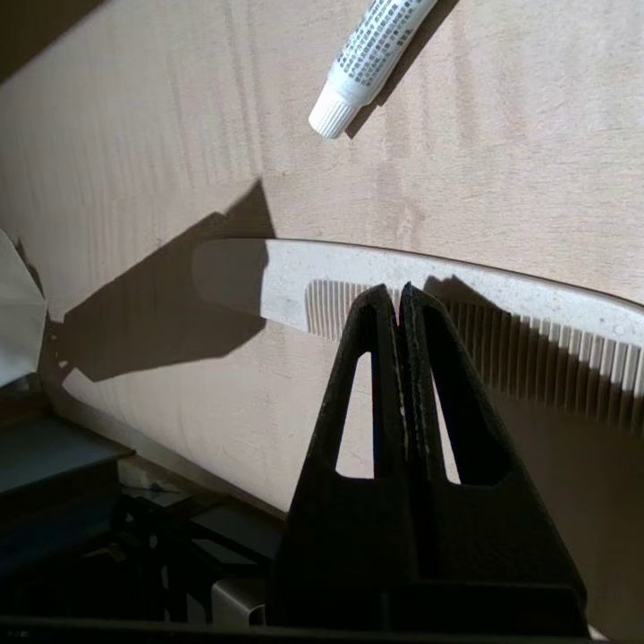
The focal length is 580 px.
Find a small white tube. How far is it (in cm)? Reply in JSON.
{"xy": [365, 61], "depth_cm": 12.4}
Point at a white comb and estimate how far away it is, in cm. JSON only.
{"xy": [571, 347], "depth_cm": 11.3}
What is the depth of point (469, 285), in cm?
12.7
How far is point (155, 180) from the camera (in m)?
0.23
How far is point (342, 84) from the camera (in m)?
0.13
